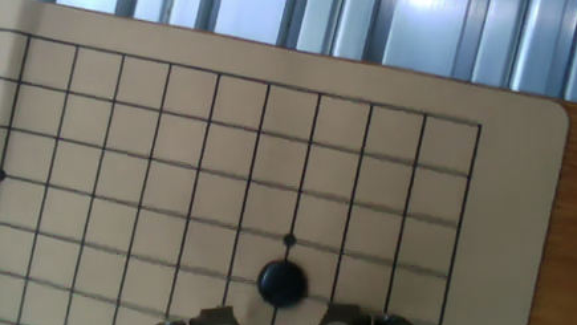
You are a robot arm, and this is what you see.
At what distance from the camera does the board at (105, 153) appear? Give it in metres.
It's 0.282 metres away.
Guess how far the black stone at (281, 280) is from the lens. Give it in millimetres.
I'd say 268 millimetres.
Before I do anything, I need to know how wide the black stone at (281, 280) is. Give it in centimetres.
Close to 2.2 centimetres.
